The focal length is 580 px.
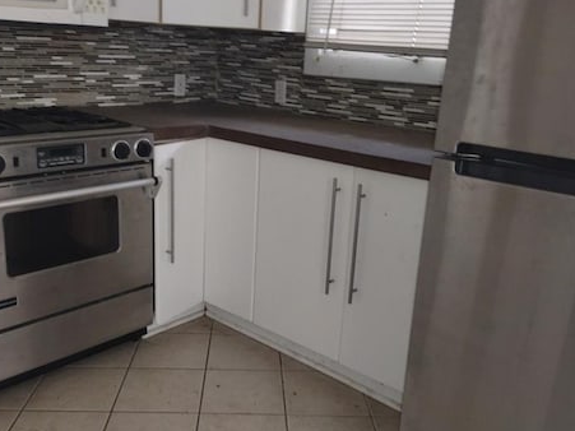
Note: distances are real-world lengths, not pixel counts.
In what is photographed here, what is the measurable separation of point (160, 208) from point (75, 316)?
0.49m

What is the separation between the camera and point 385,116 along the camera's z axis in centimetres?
242

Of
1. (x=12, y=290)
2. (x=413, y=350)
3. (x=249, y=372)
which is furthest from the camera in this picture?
(x=249, y=372)

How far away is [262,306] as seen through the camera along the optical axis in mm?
2267

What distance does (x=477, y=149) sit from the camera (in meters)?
1.31

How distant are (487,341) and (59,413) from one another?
1.34m

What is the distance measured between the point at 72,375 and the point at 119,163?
778 mm

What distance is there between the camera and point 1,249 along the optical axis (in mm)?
1755

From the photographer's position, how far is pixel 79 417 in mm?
1840

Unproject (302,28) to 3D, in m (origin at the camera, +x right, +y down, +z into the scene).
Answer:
(0.07, -0.81, 2.51)

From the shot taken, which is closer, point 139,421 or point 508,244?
point 508,244

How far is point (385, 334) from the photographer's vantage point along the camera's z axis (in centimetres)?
191

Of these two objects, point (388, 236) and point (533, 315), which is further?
point (388, 236)

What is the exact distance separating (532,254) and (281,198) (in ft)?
3.29

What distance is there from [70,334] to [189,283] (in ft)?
1.74

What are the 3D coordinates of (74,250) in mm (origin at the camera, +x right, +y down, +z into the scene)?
(-730, 120, 1966)

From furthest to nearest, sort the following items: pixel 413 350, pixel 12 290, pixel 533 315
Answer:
pixel 12 290
pixel 413 350
pixel 533 315

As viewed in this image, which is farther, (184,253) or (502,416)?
(184,253)

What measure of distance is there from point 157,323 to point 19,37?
125 cm

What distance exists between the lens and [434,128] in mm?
2300

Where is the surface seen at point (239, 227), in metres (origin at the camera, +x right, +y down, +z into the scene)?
(-0.19, 0.05, 2.27)

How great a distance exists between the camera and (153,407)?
75.5 inches

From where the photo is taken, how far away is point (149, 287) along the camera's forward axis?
2240 millimetres
